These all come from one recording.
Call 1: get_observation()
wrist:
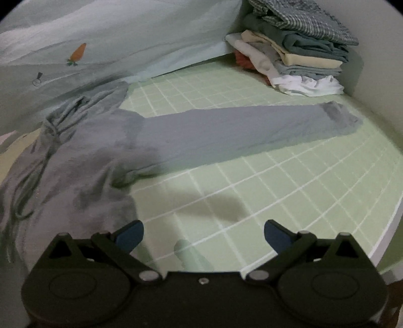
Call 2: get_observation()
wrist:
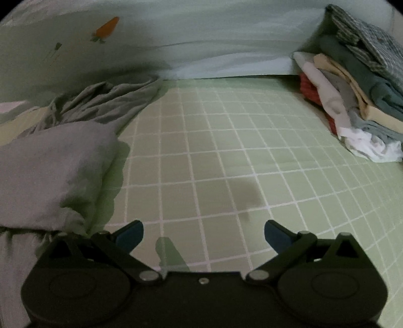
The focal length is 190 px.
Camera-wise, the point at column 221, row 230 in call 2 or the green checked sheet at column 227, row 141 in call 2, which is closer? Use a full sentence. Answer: The point at column 221, row 230 in call 2 and the green checked sheet at column 227, row 141 in call 2 differ in depth, and the closer of them is the point at column 221, row 230 in call 2.
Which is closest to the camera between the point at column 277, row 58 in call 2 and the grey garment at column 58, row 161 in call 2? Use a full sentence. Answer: Of the point at column 277, row 58 in call 2 and the grey garment at column 58, row 161 in call 2, the shallower in depth is the grey garment at column 58, row 161 in call 2.
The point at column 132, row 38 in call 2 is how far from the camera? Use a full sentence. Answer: Looking through the camera, the point at column 132, row 38 in call 2 is about 27.2 cm away.
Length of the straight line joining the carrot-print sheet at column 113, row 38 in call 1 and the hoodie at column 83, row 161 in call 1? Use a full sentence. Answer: The straight-line distance between the carrot-print sheet at column 113, row 38 in call 1 and the hoodie at column 83, row 161 in call 1 is 32.5 cm.
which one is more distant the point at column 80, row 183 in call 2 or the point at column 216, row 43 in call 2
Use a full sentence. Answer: Comparing the point at column 216, row 43 in call 2 and the point at column 80, row 183 in call 2, the more distant object is the point at column 216, row 43 in call 2.
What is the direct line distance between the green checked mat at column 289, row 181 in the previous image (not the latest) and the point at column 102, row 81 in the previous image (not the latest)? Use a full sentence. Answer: A string stretched from the green checked mat at column 289, row 181 in the previous image (not the latest) to the point at column 102, row 81 in the previous image (not the latest) would measure 51.5 cm.
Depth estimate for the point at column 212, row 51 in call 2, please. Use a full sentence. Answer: The estimated depth of the point at column 212, row 51 in call 2 from the camera is 35.1 cm.
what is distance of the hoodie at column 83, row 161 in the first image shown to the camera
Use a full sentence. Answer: Looking through the camera, the hoodie at column 83, row 161 in the first image shown is about 23.4 cm away.
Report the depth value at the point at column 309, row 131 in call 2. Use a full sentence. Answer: The scene depth at the point at column 309, row 131 in call 2 is 31.0 cm.
